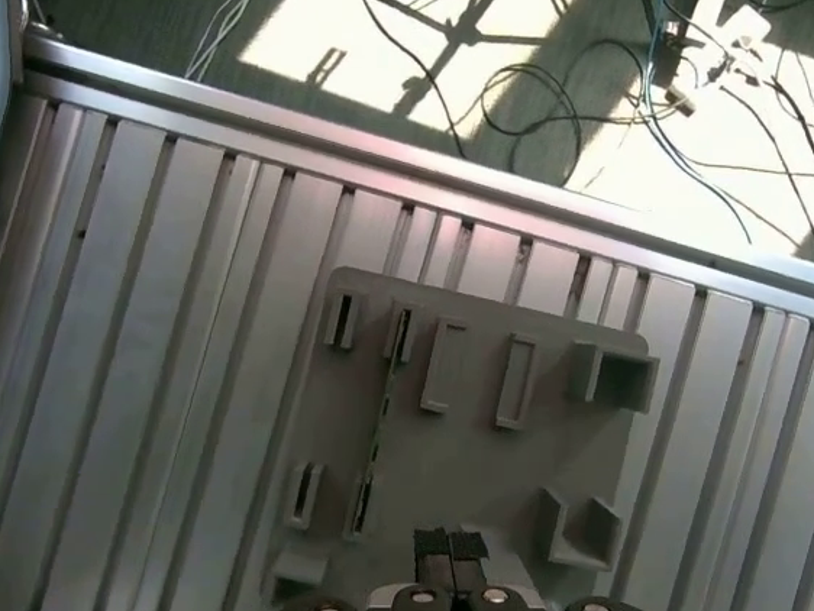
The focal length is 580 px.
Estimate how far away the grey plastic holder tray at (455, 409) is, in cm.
36.2
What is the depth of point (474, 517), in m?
0.359
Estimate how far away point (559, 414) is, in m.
0.360
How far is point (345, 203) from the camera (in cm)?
37.3
